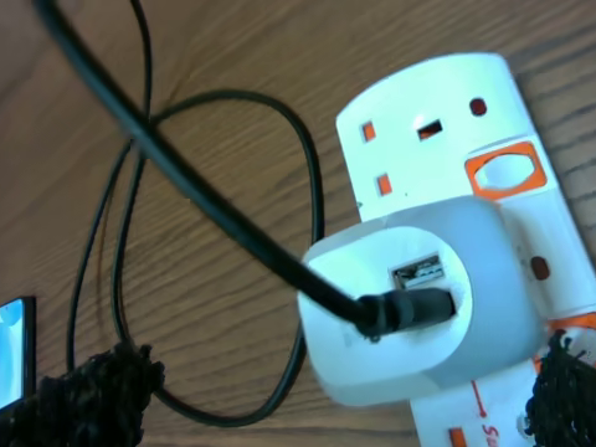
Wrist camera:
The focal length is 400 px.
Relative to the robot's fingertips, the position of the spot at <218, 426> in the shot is lower.
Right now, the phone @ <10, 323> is 41 centimeters from the gripper tips.
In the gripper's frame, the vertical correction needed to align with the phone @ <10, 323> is 16 centimeters down.
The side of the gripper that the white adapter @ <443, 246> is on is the right.
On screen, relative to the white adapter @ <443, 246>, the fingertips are lower.
